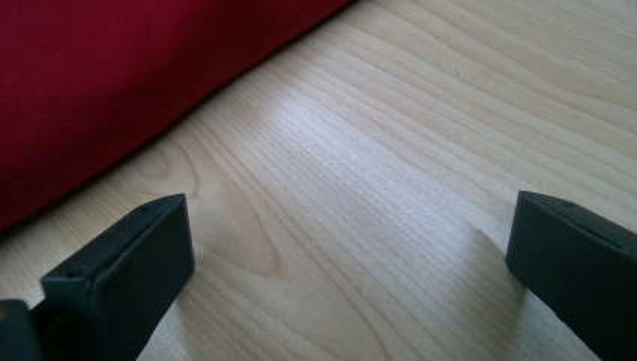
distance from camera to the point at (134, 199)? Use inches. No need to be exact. 4 in.
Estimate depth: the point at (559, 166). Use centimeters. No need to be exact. 11 cm or so.
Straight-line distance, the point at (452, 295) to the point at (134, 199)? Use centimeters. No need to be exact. Close to 10 cm.
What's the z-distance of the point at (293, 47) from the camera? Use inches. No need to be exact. Maybe 5 in.
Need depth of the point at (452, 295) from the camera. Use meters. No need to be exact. Somewhere near 0.09 m.
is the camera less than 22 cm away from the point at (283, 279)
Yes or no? Yes.
